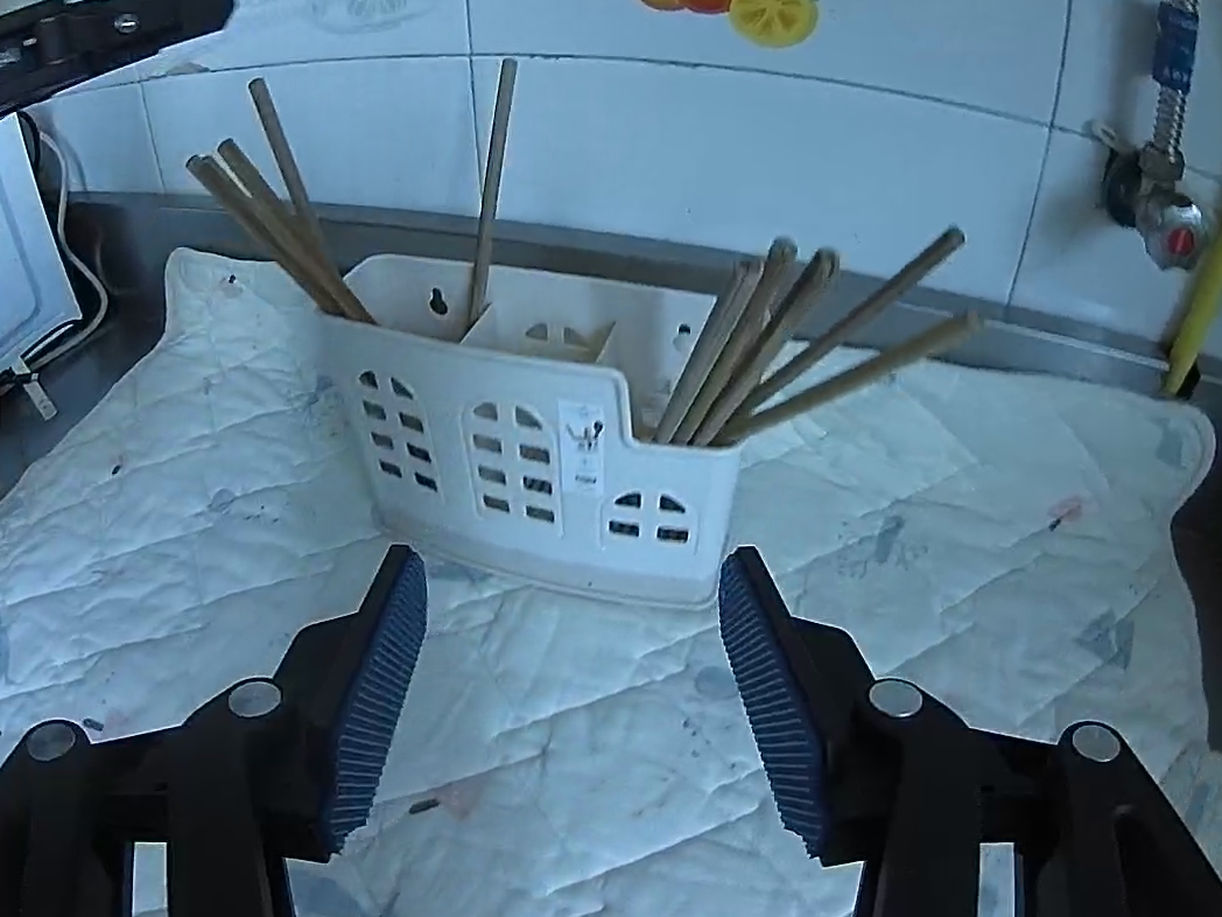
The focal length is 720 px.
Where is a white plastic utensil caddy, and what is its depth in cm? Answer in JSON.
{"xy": [507, 455], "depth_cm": 31.3}
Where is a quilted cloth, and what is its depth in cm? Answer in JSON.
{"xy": [571, 903], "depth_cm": 22.6}
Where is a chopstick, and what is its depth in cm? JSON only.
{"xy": [948, 334], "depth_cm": 18.2}
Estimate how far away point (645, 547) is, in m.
0.325
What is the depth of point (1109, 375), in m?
0.326
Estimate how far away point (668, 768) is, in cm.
27.4
